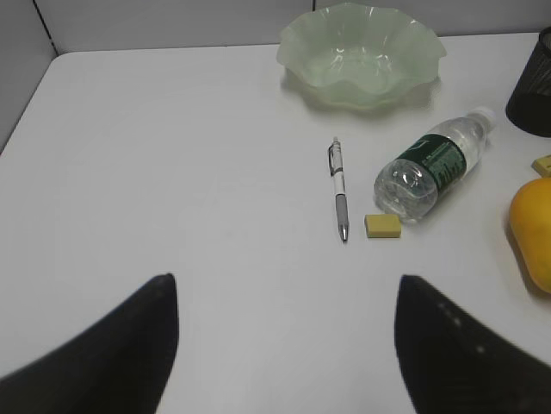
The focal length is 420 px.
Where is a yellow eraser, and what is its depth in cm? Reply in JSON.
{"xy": [380, 224], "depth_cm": 41.3}
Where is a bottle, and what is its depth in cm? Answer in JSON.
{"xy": [411, 183], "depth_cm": 40.1}
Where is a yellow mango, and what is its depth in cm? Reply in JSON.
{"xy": [530, 206], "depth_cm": 38.5}
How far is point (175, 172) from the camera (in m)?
0.48
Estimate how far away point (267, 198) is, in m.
0.45
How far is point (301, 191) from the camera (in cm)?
45.7
